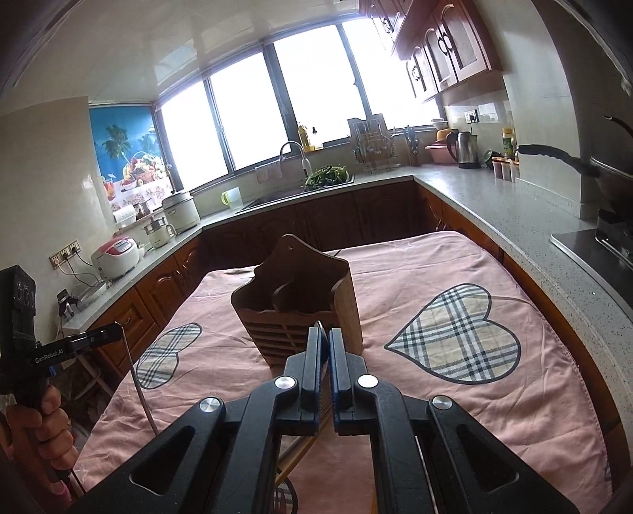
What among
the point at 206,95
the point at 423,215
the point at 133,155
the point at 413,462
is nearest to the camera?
the point at 413,462

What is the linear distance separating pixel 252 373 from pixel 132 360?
3.267ft

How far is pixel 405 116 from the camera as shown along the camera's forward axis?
164.8cm

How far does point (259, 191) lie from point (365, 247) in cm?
156.8

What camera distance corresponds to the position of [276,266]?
0.331 metres

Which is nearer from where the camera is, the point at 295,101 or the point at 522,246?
the point at 522,246

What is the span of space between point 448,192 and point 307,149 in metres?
1.296

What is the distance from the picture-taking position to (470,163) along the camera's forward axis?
1114 mm

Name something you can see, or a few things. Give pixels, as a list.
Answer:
- sink (300, 190)

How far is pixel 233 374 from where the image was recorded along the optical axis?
1.166ft

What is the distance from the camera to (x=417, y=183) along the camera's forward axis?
1180 millimetres

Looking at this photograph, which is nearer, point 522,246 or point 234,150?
point 522,246

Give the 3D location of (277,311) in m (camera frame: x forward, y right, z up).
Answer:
(0.283, -0.052, -0.047)

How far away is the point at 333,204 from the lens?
1.379 metres

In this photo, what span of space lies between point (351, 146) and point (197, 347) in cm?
156.7

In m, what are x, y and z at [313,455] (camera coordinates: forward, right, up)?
(0.214, -0.009, -0.205)

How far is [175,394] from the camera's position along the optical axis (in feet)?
1.084

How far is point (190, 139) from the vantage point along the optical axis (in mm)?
1955
